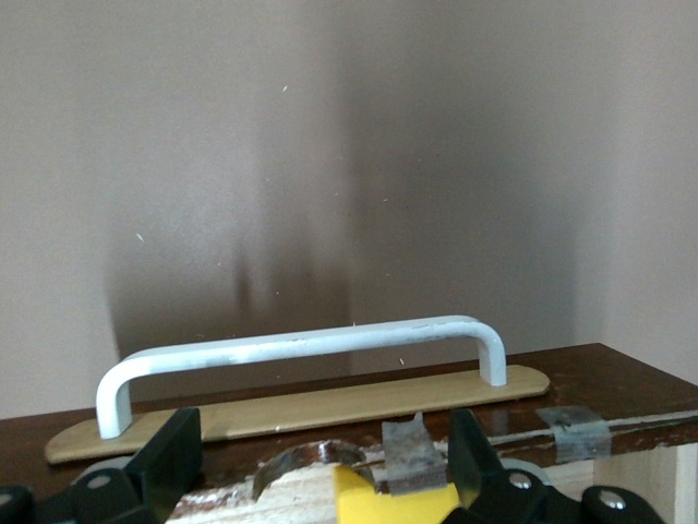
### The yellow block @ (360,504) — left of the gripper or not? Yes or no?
no

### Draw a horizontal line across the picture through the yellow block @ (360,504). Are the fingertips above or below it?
above

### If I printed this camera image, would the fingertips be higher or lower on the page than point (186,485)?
higher

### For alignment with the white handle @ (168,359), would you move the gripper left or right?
left

